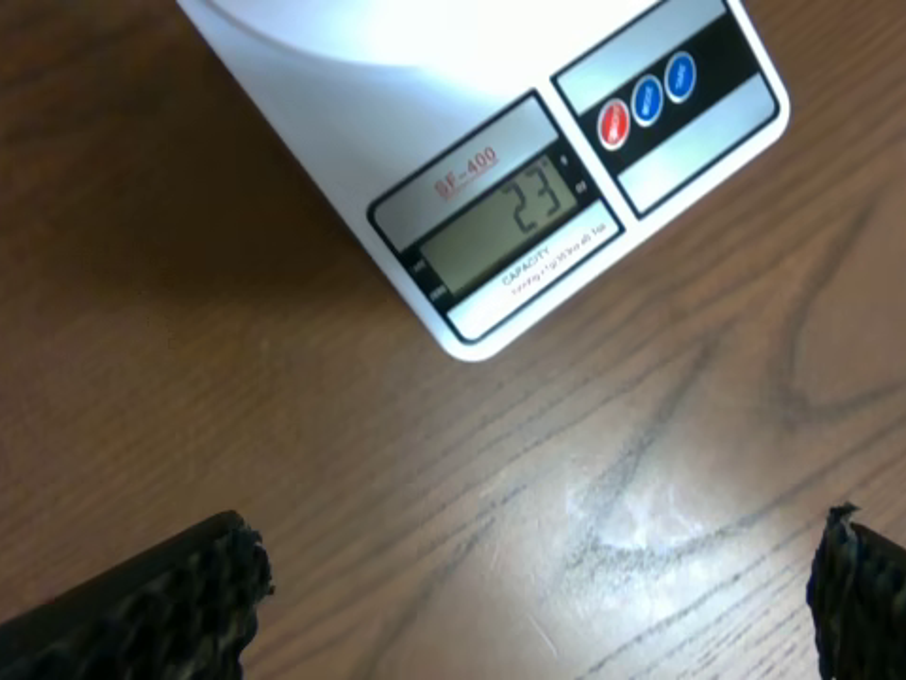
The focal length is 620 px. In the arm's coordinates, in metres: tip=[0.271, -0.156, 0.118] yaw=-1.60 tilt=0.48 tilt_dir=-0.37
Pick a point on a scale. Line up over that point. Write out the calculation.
Scale: at (510, 131)
Going straight down, the gripper lands at: (479, 431)
Gap right in the picture ≈ 0.006 m
Gap up in the picture ≈ 0.099 m
Picture right, in the arm's axes = (cos(yaw), sin(yaw)) = (cos(-1.60), sin(-1.60)) = (-0.029, -1.000)
Picture up, in the arm's axes = (-sin(yaw), cos(yaw)) = (1.000, -0.029)
Move = gap right × picture right + gap up × picture up = 0.006 × (-0.029, -1.000) + 0.099 × (1.000, -0.029) = (0.099, -0.009) m
Goal = tip + move = (0.271, -0.156) + (0.099, -0.009) = (0.370, -0.165) m
Length of the move = √(0.099² + (-0.009)²) = 0.099 m
Lined up to begin with (within 0.02 m)? 0.099 ≥ 0.02, so no
